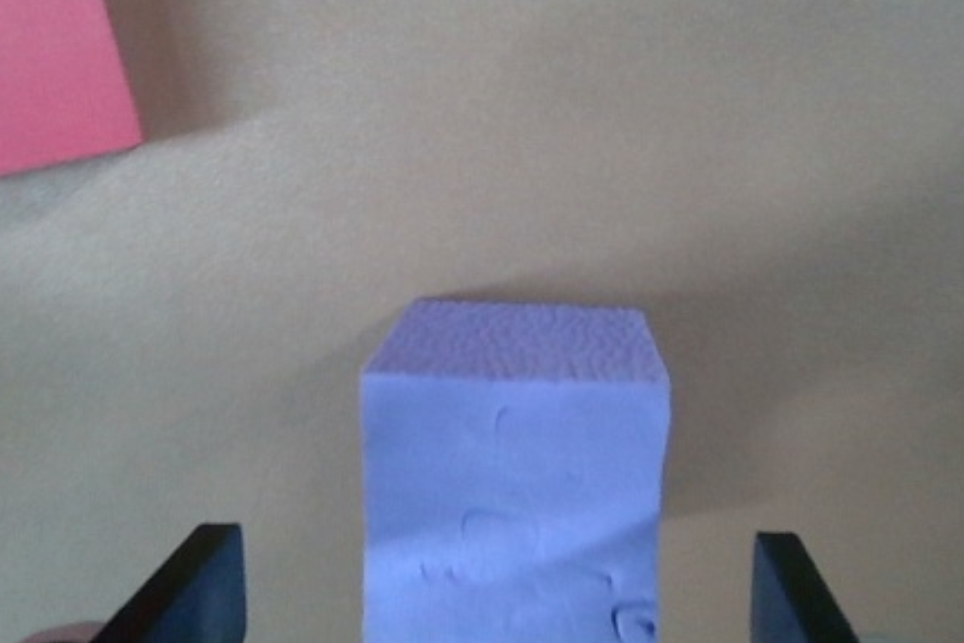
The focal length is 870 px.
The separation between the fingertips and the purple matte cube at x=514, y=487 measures 1.7 centimeters.
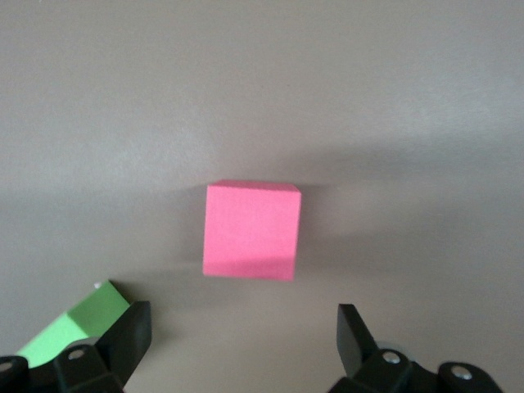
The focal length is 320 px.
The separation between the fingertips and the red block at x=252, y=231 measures 6.0 centimeters.
